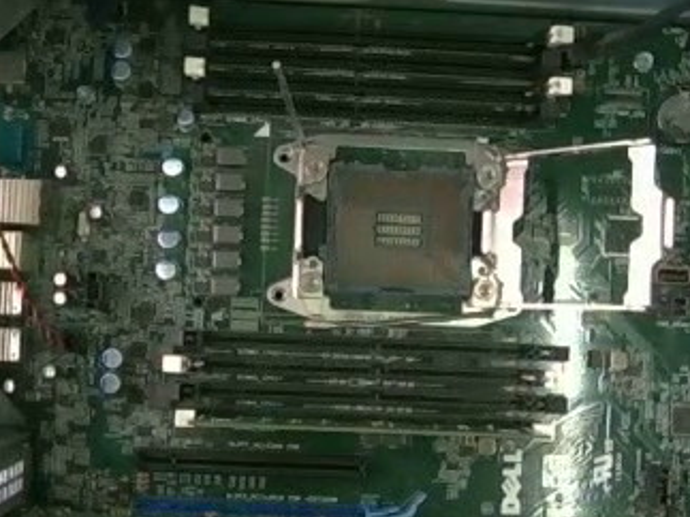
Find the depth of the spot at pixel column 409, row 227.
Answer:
Approx. 34.5 cm
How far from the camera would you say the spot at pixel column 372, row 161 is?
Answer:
Approx. 34.7 cm
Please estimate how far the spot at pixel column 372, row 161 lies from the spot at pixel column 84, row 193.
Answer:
Approx. 11.7 cm
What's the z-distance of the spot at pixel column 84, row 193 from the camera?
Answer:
Approx. 33.6 cm
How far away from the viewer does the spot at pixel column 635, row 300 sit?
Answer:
Approx. 30.3 cm
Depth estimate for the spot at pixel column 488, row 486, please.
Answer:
Approx. 34.0 cm
